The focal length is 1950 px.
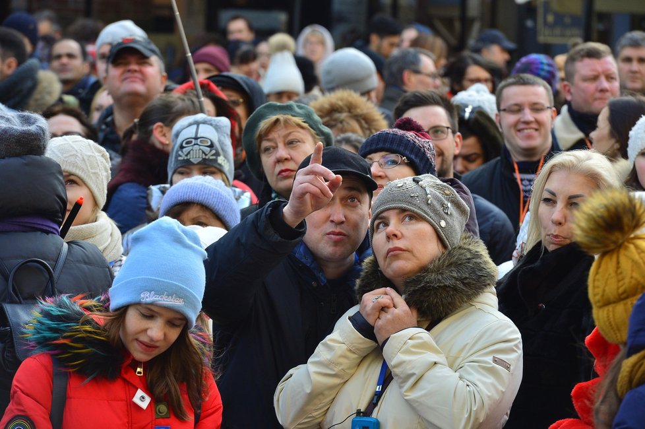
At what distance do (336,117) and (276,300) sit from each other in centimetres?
486

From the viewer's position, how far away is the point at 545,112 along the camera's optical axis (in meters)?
12.4

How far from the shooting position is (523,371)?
295 inches

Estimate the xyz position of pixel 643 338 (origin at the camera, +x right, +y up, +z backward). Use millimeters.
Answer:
(788, -304, -4785)

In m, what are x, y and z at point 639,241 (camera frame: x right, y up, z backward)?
(0.84, -0.07, -5.18)

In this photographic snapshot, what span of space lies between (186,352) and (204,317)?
3.08ft

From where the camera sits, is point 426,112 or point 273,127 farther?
point 426,112

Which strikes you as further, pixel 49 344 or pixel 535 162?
pixel 535 162

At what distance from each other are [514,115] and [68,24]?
17126 mm

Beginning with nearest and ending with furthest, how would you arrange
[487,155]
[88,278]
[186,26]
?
[88,278] < [487,155] < [186,26]

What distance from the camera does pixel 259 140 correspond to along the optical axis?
988cm

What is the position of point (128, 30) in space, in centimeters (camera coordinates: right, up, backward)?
(-159, 151, -1596)

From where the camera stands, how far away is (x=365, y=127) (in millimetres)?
12273

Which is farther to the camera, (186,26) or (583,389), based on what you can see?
(186,26)

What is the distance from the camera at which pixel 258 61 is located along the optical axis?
797 inches

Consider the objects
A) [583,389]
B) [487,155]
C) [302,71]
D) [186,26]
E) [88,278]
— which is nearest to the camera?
[583,389]

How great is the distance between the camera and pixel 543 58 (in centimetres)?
1730

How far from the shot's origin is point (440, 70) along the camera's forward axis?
20.5 m

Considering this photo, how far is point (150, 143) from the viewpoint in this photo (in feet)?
37.7

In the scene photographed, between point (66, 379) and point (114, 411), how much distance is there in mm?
181

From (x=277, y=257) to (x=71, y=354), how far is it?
1029mm

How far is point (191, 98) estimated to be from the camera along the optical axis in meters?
12.1

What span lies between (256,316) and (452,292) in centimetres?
102
